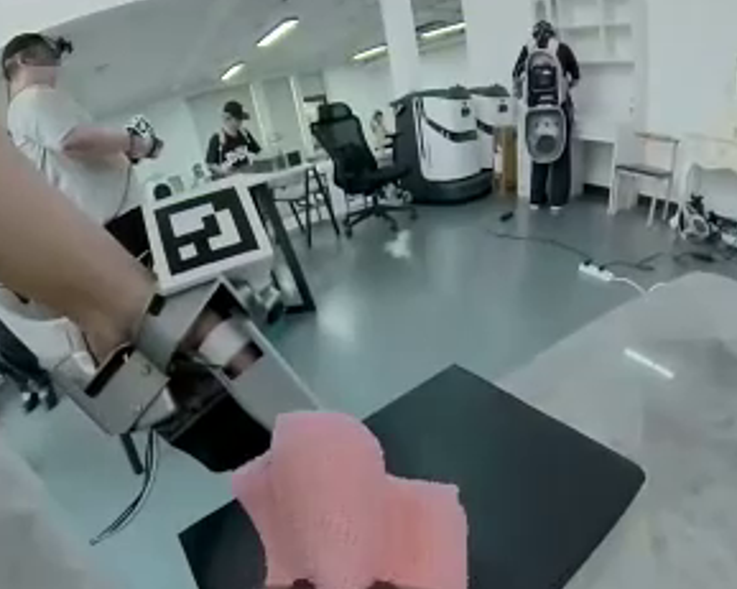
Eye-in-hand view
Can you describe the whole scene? This is a bright indoor workspace with a shiny grey floor, white walls and ceiling lights. A pink item lies by a dark mat in the foreground, near an arm and a metal device carrying a black and white marker. Further back are people, desks, chairs, large white and black machines and a power strip on the floor.
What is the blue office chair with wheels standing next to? The wheeled office chair is black, not blue, and it stands next to a large white and black machine.
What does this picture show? A hand-held gripper with a square marker on it is working near a pink cloth-like item and a dark mat, in a bright room with several people.
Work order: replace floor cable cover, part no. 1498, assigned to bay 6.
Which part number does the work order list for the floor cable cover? Part no. 1498
Kindly provide the distance between point (348,368) and the cloth at (350,518). About 152.0 cm
